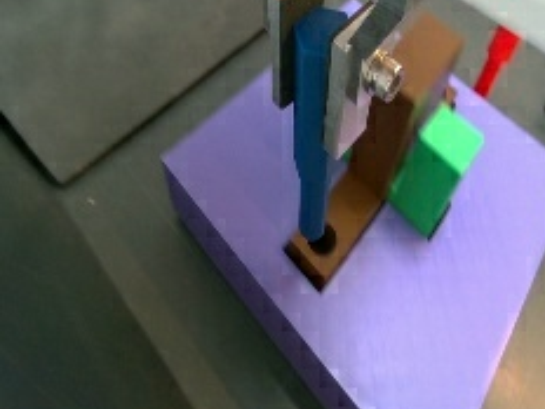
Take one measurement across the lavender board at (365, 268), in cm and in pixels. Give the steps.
True span ~ 24.2 cm
Edge pixels: (273, 340), (532, 140)
Span in pixels = sqrt((532 - 273)**2 + (340 - 140)**2) = 327 px
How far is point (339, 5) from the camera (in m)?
0.460
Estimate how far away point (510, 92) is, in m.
0.413
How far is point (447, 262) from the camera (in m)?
0.245
